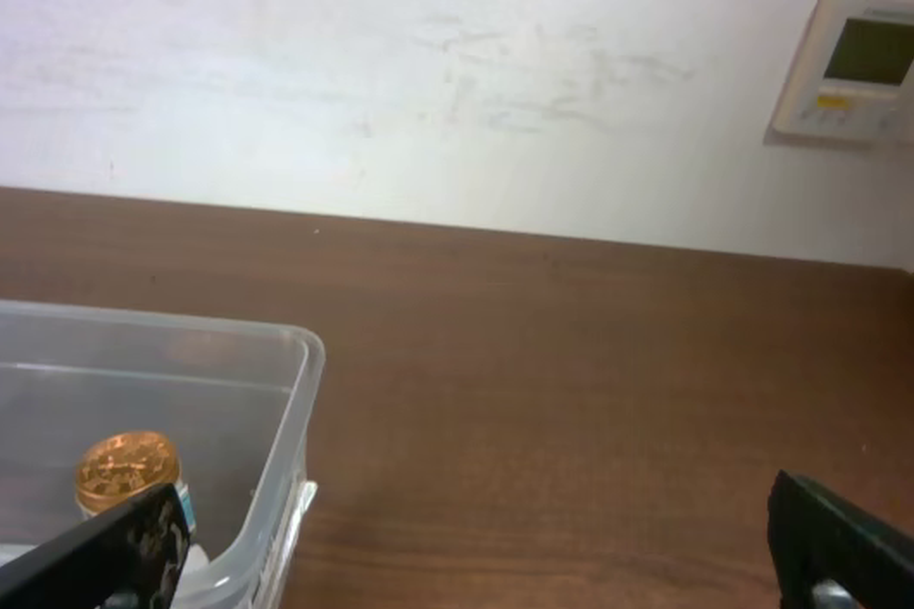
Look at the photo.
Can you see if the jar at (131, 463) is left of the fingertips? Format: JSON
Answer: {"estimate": true}
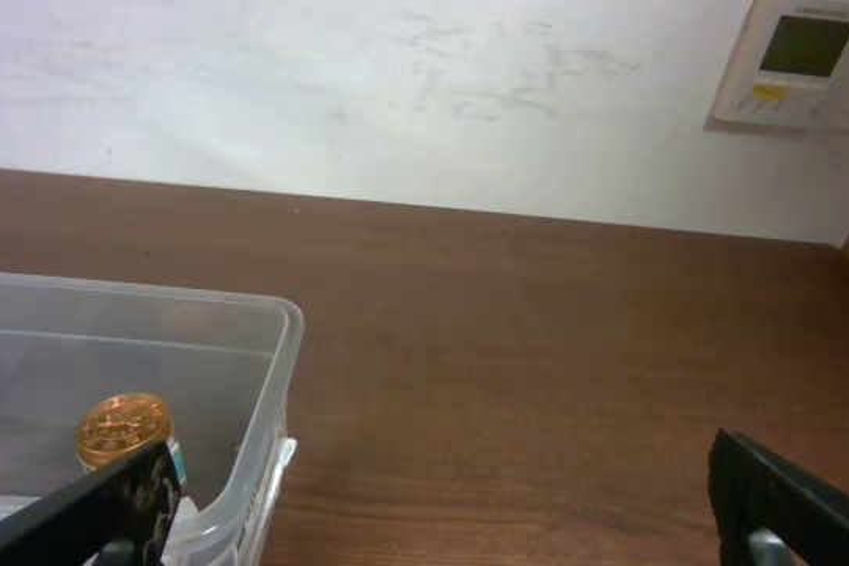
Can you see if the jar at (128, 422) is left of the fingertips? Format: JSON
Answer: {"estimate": true}
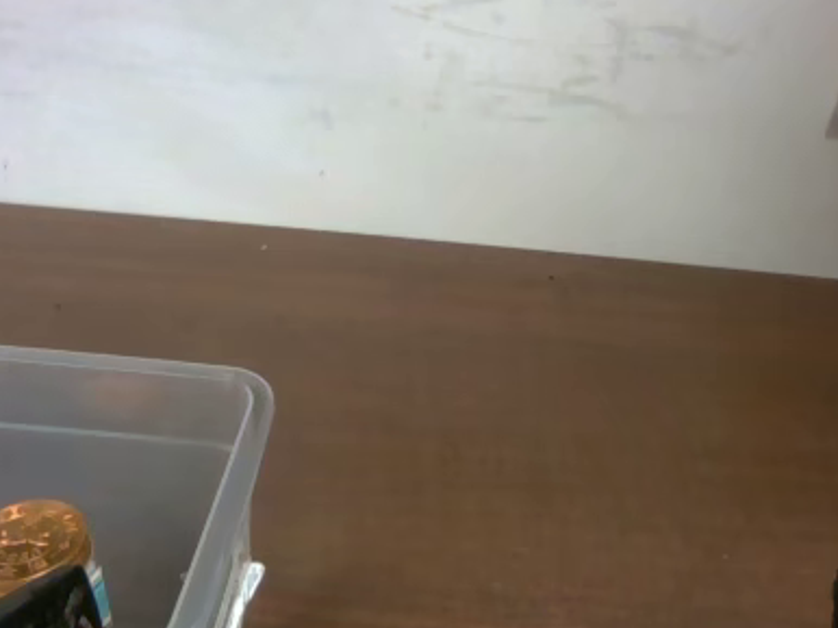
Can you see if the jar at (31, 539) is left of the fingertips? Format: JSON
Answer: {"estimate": true}
